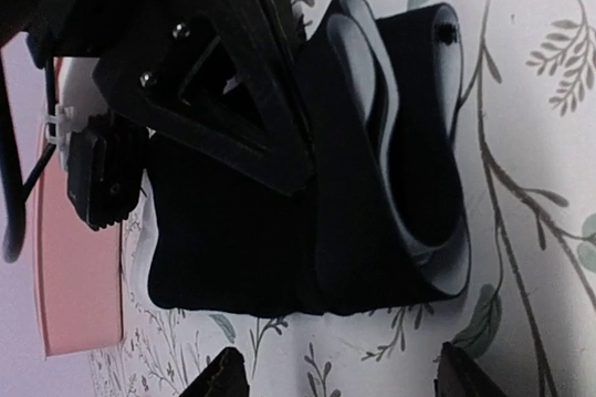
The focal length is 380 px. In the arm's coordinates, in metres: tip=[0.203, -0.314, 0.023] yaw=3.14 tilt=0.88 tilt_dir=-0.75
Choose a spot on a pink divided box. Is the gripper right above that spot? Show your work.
Pink divided box: pixel (75, 258)
Where the gripper would land: (388, 346)
Error right in the picture ≈ -0.292 m
Error up in the picture ≈ 0.001 m
Picture right, in the arm's axes = (cos(yaw), sin(yaw)) = (cos(3.14), sin(3.14)) = (-1.000, 0.002)
Picture up, in the arm's axes = (-sin(yaw), cos(yaw)) = (-0.002, -1.000)
Move = error right × picture right + error up × picture up = -0.292 × (-1.000, 0.002) + 0.001 × (-0.002, -1.000) = (0.292, -0.002) m
Goal = tip + move = (0.203, -0.314) + (0.292, -0.002) = (0.495, -0.316) m
Length of the move = √(0.292² + (-0.002)²) = 0.292 m
Lined up (within 0.02 m)? 0.292 ≥ 0.02, so no
